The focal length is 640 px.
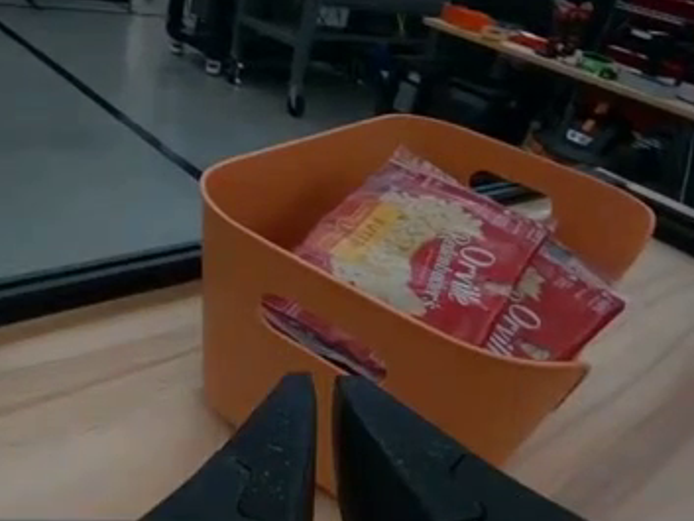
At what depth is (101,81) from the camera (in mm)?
3455

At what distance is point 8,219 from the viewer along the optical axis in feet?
6.539

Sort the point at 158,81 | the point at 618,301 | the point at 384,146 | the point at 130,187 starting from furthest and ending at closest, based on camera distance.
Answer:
the point at 158,81 → the point at 130,187 → the point at 384,146 → the point at 618,301

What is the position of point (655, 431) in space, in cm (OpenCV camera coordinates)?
(19.4, 10.9, 42.2)

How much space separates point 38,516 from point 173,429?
0.078 metres

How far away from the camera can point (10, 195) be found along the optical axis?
212.9cm

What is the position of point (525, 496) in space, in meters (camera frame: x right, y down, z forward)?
(0.018, 0.024, 0.066)

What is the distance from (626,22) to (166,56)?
8.972 ft

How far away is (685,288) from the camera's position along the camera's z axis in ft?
2.145

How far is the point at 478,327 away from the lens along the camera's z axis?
0.948ft

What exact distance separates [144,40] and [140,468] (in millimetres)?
4707

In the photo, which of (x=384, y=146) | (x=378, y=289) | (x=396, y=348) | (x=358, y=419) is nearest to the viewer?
(x=358, y=419)

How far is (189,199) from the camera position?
247.9cm

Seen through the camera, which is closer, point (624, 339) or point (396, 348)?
point (396, 348)

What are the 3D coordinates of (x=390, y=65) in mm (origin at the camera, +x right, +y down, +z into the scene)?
(219, -1045, 3536)

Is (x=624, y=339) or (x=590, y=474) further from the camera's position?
(x=624, y=339)

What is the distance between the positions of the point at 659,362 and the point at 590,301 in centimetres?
19.8

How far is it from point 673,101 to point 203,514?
3137mm

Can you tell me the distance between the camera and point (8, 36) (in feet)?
12.586

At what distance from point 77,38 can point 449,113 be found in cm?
258.8

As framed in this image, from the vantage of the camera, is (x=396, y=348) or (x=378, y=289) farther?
(x=378, y=289)

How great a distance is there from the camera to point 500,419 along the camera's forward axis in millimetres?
244

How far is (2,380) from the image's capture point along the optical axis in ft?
0.985
